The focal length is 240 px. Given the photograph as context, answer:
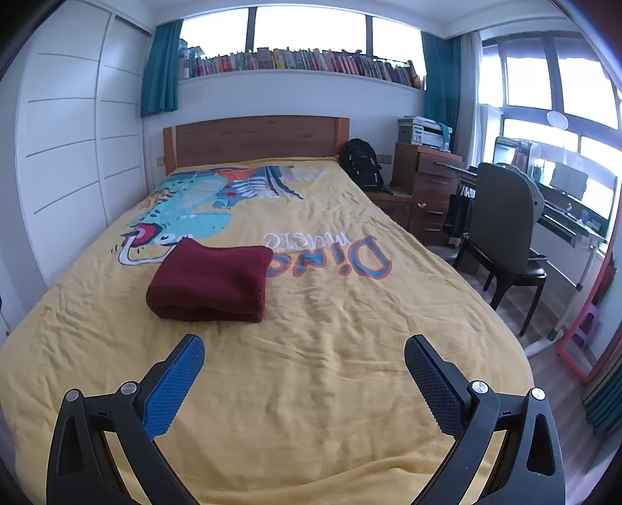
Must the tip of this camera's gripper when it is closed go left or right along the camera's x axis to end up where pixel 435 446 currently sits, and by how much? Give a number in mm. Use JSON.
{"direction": "right", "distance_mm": 170}

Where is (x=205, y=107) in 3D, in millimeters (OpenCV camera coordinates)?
(-814, -1281, 1506)

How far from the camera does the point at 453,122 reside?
5.050 ft

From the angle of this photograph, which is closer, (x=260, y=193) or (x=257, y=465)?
(x=257, y=465)

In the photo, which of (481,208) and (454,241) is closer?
(481,208)

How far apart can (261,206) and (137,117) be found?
159.9 cm

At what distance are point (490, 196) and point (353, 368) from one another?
1013mm

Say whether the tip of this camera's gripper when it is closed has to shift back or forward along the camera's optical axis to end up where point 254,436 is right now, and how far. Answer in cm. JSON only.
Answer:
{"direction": "forward", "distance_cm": 11.8}

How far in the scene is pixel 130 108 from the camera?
1.203 m

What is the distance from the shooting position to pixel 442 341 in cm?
37.6

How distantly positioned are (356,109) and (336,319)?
187.5cm

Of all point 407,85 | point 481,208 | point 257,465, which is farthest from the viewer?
point 407,85

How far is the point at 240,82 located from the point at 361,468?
2.189m

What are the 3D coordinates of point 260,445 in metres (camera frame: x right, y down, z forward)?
(-0.058, 0.229, 0.238)

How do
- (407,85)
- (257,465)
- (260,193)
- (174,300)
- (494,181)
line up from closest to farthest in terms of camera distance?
(257,465) → (174,300) → (494,181) → (260,193) → (407,85)

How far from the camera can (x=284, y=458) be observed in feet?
0.740

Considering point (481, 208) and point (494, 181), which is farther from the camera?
point (481, 208)

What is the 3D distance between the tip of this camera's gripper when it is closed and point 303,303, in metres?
0.344

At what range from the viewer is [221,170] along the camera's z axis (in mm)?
1498

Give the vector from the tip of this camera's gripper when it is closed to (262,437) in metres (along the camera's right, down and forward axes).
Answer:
(-0.057, 0.185, 0.119)

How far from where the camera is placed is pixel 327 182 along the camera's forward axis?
140.6cm

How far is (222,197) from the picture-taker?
116.3 cm

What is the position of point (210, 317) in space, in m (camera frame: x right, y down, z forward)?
(-0.178, 0.097, 0.415)

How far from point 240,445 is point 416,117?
6.824 ft

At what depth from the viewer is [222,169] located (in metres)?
1.512

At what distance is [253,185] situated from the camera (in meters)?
1.328

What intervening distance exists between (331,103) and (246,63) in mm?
780
